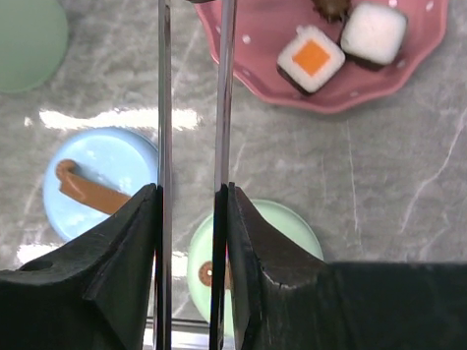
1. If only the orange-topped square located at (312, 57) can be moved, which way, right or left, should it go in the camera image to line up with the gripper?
left
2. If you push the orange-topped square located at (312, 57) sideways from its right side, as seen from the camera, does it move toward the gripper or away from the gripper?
toward the gripper
